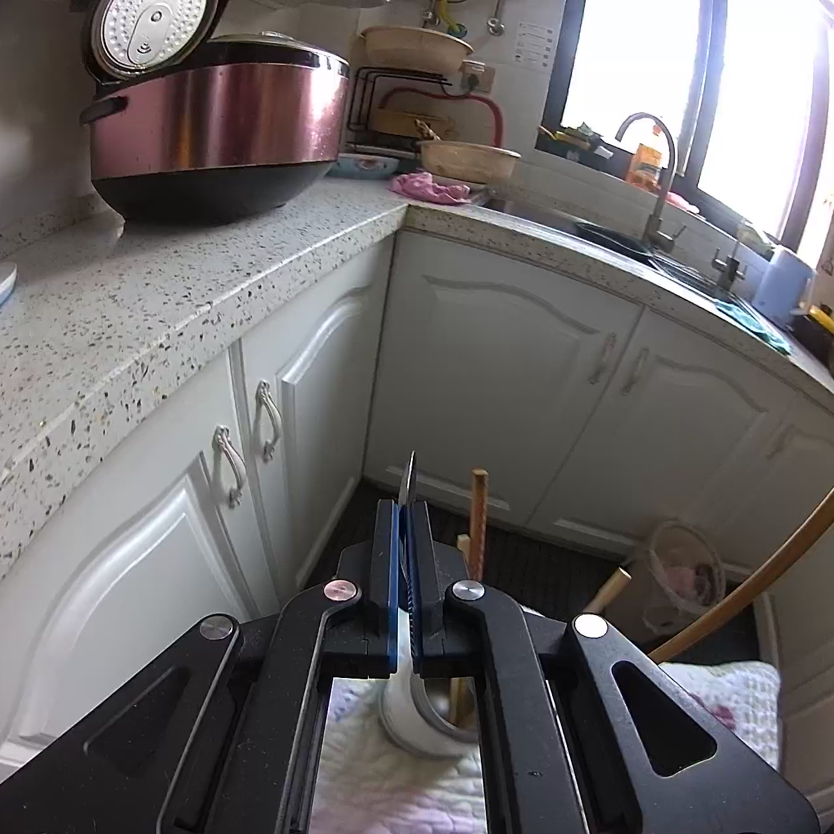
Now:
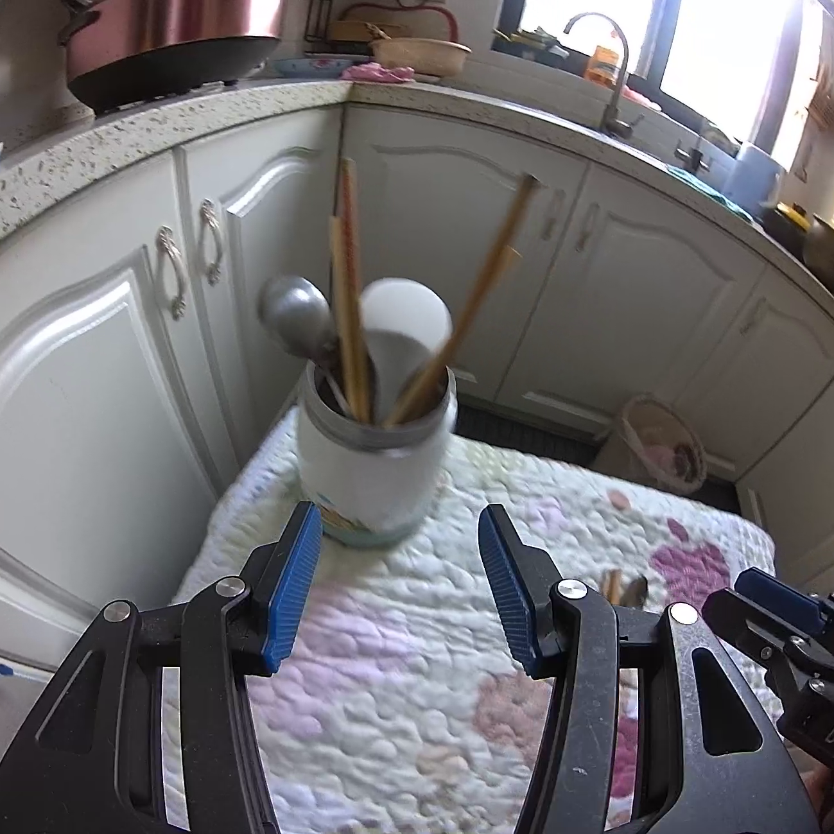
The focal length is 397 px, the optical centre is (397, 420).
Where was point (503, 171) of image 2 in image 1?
[558, 314]
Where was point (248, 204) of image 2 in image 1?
[303, 366]
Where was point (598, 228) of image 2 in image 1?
[645, 371]
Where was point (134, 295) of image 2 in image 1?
[191, 500]
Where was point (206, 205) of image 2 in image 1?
[262, 387]
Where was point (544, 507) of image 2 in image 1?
hidden
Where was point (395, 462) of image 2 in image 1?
hidden
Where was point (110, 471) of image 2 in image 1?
hidden
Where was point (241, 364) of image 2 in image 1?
[287, 519]
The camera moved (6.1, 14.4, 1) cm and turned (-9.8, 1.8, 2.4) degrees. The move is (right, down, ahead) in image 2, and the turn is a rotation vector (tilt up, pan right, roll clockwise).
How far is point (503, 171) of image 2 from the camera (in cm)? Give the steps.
Match in image 1: (558, 314)
Lens distortion: too large to triangulate
Estimated depth ~ 59.3 cm
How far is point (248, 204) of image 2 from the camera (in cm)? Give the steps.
Match in image 1: (303, 366)
Lens distortion: too large to triangulate
Estimated depth ~ 43.4 cm
